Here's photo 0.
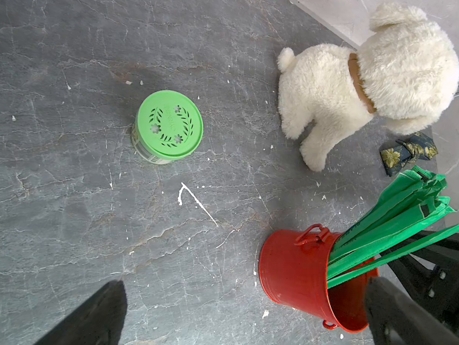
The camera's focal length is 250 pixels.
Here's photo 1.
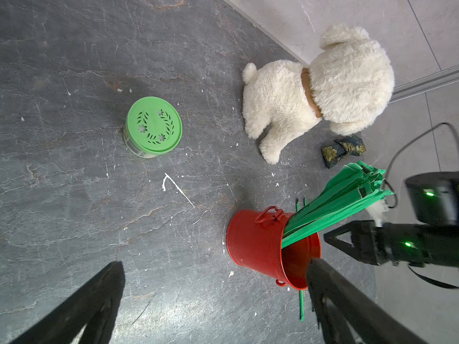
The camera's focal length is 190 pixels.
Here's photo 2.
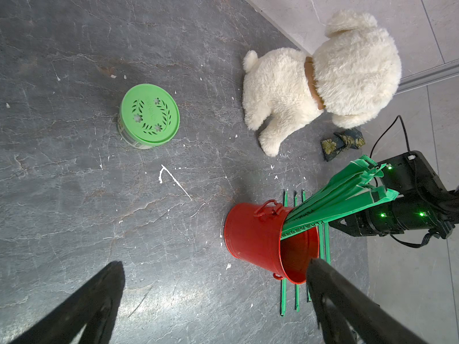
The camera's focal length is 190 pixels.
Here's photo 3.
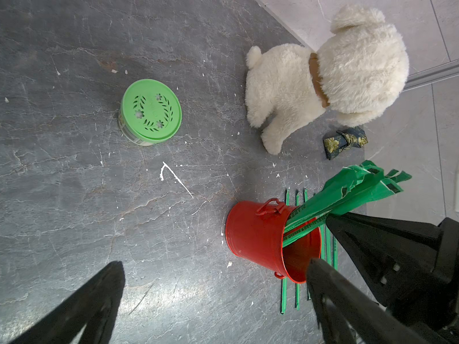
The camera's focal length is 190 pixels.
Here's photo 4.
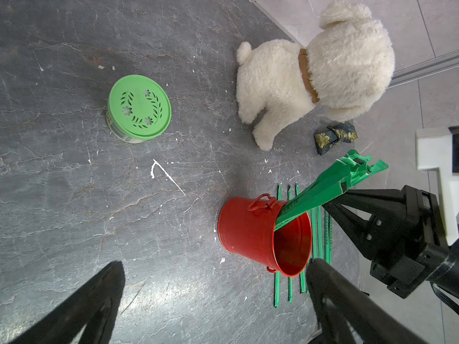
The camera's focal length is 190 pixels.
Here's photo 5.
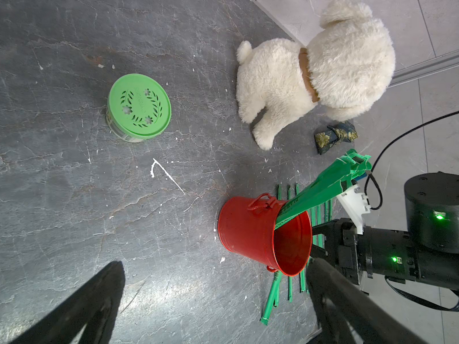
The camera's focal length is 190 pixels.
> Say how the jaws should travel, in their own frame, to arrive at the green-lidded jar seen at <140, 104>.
left 8.4 centimeters, up 4.8 centimeters and forward 15.7 centimeters
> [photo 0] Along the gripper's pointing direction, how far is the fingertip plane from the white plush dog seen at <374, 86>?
approximately 26.2 centimeters
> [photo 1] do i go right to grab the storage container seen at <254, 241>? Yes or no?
yes
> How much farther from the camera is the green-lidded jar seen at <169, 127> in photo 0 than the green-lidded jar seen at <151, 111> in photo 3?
3.6 centimeters
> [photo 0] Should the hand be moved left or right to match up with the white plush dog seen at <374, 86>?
right
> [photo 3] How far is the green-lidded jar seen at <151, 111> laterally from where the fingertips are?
left 7.3 centimeters
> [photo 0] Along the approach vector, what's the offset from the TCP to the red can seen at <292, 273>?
approximately 13.5 centimeters
